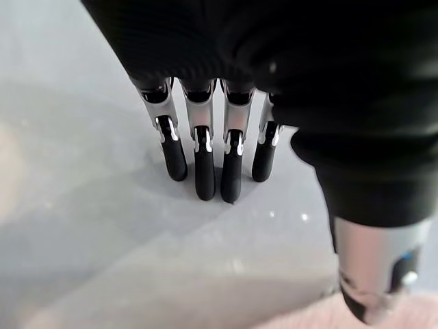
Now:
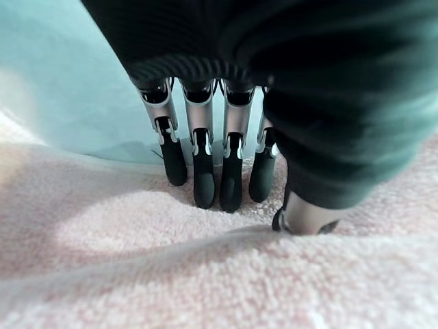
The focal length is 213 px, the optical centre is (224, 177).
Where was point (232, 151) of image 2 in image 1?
moved
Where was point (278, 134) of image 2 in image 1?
on the gripper
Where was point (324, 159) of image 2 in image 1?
on the gripper
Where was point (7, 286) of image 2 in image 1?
out of view
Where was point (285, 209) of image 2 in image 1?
on the gripper
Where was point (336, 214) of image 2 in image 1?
on the gripper
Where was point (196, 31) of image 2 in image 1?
on the gripper
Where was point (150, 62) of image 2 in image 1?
on the gripper
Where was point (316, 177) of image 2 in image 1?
on the gripper
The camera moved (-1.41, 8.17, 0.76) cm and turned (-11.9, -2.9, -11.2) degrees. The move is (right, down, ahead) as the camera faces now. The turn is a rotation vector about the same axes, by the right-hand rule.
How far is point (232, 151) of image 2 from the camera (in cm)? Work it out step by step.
In image 1: it moved, so can't triangulate
Estimated depth ≈ 13.5 cm
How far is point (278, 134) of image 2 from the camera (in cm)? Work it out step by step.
In image 1: it moves with the camera, so can't triangulate
Estimated depth ≈ 7.3 cm
